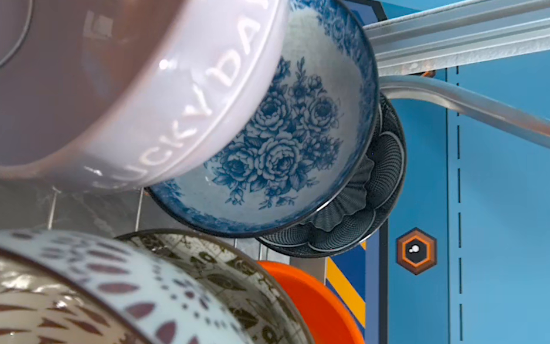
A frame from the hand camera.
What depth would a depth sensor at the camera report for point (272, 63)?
around 0.110 m
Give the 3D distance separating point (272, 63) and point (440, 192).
around 0.364 m
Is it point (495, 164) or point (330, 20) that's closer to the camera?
point (330, 20)
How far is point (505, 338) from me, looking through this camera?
around 0.364 m
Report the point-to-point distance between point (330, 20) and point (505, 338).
around 0.341 m
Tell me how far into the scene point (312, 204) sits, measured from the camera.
around 0.183 m
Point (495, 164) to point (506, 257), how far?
around 0.089 m
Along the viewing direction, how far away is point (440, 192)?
around 0.422 m
